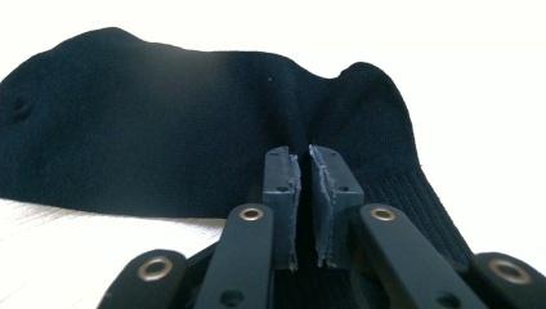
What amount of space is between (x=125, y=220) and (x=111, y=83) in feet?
0.20

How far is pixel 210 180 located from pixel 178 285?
48mm

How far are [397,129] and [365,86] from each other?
0.069 ft

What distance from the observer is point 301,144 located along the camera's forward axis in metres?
0.10

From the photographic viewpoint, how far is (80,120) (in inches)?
4.32

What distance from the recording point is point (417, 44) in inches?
5.55

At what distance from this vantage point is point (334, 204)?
0.07 m

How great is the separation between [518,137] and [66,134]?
184 millimetres

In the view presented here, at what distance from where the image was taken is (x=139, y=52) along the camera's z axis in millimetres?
126

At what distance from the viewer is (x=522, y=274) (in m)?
0.05

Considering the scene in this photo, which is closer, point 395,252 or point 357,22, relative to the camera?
point 395,252

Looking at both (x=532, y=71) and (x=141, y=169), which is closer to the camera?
(x=141, y=169)

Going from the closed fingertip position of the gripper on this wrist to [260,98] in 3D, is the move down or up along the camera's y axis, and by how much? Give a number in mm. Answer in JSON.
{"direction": "up", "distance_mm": 30}

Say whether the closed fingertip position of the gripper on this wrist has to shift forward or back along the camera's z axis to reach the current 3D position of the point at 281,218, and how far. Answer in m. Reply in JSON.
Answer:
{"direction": "back", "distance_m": 0.037}

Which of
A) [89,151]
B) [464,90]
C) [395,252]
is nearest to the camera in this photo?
[395,252]

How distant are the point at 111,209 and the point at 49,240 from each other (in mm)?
39

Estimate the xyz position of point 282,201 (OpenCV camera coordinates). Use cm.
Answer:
(0.3, 1.3, 7.6)

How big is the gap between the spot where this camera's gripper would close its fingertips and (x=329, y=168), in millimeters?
29

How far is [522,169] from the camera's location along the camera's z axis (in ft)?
0.37

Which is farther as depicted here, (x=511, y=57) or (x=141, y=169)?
(x=511, y=57)

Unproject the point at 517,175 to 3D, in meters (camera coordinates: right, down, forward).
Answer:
(0.098, 0.008, 0.112)

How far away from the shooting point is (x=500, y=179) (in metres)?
0.11

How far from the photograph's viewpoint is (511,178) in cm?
11.2

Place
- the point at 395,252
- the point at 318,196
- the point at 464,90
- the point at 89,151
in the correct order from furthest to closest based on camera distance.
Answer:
the point at 464,90 > the point at 89,151 > the point at 318,196 > the point at 395,252

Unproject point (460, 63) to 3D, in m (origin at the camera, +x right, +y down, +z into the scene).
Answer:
(0.091, -0.044, 0.135)

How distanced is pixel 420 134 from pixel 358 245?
67mm

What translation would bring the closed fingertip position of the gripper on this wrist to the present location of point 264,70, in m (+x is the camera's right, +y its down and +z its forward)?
(-0.013, -0.043, 0.003)
